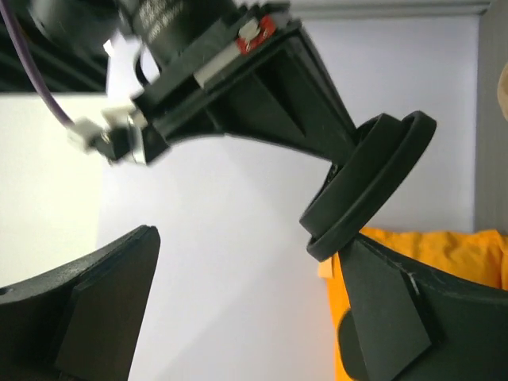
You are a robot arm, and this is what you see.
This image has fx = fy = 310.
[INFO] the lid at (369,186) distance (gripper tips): 6 cm
